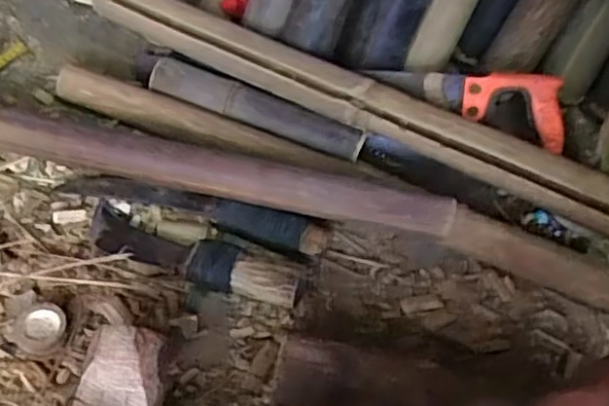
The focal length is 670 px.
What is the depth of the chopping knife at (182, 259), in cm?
67.2
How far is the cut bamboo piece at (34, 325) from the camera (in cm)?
61.9
